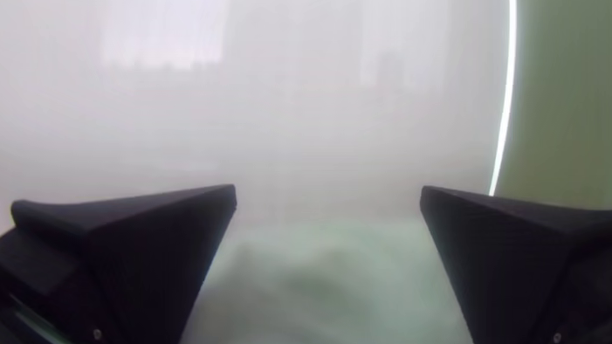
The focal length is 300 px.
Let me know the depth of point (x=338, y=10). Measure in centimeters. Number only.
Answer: 41.6
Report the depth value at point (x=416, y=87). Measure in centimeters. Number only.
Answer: 48.8
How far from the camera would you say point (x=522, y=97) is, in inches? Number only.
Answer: 19.9
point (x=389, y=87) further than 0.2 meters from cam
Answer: Yep.
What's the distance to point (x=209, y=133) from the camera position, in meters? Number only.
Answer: 0.448
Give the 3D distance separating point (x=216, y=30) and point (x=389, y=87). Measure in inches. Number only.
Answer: 11.7
